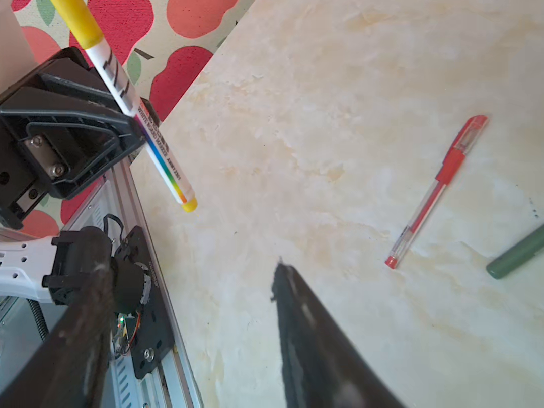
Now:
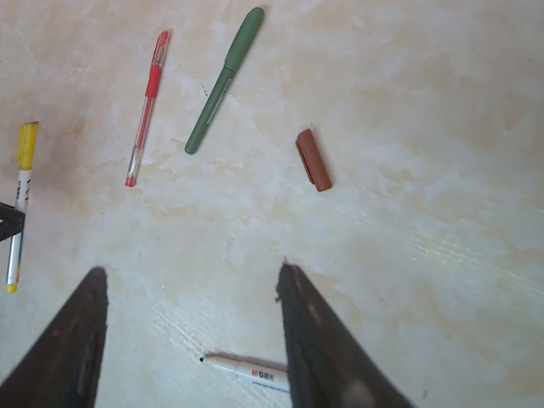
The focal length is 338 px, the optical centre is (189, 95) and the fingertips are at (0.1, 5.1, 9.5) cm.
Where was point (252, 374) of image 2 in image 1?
out of view
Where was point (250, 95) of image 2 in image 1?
out of view
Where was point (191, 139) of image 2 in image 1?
[500, 261]
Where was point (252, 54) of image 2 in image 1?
out of view
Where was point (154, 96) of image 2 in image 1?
[447, 183]
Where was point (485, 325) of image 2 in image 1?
out of view
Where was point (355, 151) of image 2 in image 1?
out of view
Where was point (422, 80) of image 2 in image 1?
out of view
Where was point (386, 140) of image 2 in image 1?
out of view
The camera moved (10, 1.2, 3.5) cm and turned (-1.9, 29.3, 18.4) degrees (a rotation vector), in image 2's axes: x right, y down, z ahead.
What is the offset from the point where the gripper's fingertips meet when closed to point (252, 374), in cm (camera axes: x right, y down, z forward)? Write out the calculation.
Same point in image 1: out of view, so can't triangulate
Depth by eye ≈ 23.6 cm
Right of the camera ≈ 4.4 cm
Down from the camera ≈ 18.2 cm
From the fingertips = (right, down, depth) - fingertips = (4.4, 18.2, 23.6) - (0.1, 5.1, 9.5) = (4.3, 13.1, 14.1) cm
Between the fingers? no
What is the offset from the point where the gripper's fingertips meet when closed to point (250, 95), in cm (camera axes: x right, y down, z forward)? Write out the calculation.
Same point in image 1: out of view, so can't triangulate
Depth by eye ≈ 29.9 cm
Right of the camera = (x - centre x) * depth / focal length = (250 - 189) * 29.9 / 338 = 5.4 cm
Down from the camera = (y - centre y) * depth / focal length = (95 - 95) * 29.9 / 338 = 0.0 cm
From the fingertips = (right, down, depth) - fingertips = (5.4, 0.0, 29.9) - (0.1, 5.1, 9.5) = (5.3, -5.1, 20.4) cm
Between the fingers? no
